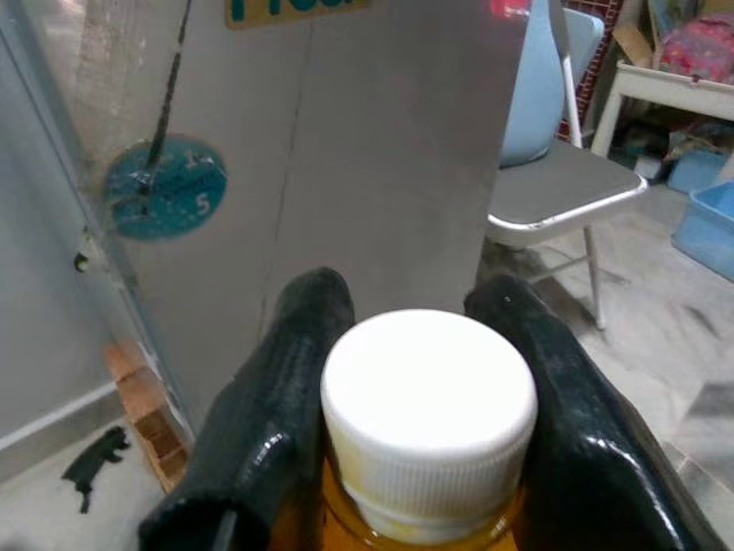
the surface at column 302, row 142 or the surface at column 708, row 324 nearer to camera The surface at column 302, row 142
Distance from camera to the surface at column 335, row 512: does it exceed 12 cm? No
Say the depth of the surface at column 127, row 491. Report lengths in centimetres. 85.5 cm
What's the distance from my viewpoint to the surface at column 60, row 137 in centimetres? 24.0 cm
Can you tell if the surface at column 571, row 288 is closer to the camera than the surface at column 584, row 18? No
